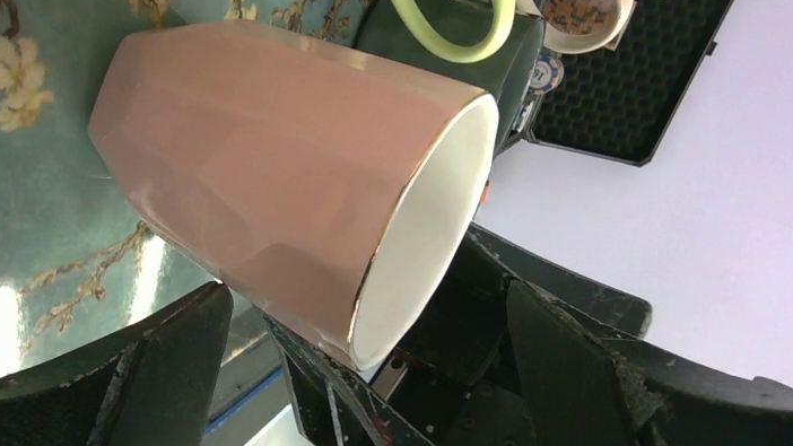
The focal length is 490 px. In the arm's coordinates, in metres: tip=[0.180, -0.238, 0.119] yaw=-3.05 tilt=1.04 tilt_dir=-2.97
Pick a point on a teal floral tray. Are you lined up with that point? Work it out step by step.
Teal floral tray: at (25, 264)
Spot straight below the gripper: (138, 184)
Offset right in the picture ≈ -0.046 m
Offset up in the picture ≈ -0.002 m
Picture right, in the arm's axes = (cos(yaw), sin(yaw)) = (cos(-3.05), sin(-3.05)) = (-0.996, -0.091)
Picture up, in the arm's axes = (-sin(yaw), cos(yaw)) = (0.091, -0.996)
Move = offset right × picture right + offset up × picture up = -0.046 × (-0.996, -0.091) + (-0.002) × (0.091, -0.996) = (0.046, 0.006) m
Target = tip + move = (0.180, -0.238) + (0.046, 0.006) = (0.226, -0.232) m
Length of the move = √(0.046² + 0.006²) = 0.046 m
Lined up (within 0.02 m)? 0.046 ≥ 0.02, so no
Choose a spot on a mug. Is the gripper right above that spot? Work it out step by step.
Mug: at (311, 190)
Spot straight below the gripper: (138, 184)
Offset right in the picture ≈ -0.009 m (measured in the arm's xy plane; from this camera angle, the point appears right of the landing spot)
Offset up in the picture ≈ 0.043 m
Picture right, in the arm's axes = (cos(yaw), sin(yaw)) = (cos(-3.05), sin(-3.05)) = (-0.996, -0.091)
Picture up, in the arm's axes = (-sin(yaw), cos(yaw)) = (0.091, -0.996)
Move = offset right × picture right + offset up × picture up = -0.009 × (-0.996, -0.091) + 0.043 × (0.091, -0.996) = (0.013, -0.042) m
Target = tip + move = (0.180, -0.238) + (0.013, -0.042) = (0.193, -0.280) m
Length of the move = √(0.013² + (-0.042)²) = 0.044 m
Lined up (within 0.02 m)? 0.044 ≥ 0.02, so no
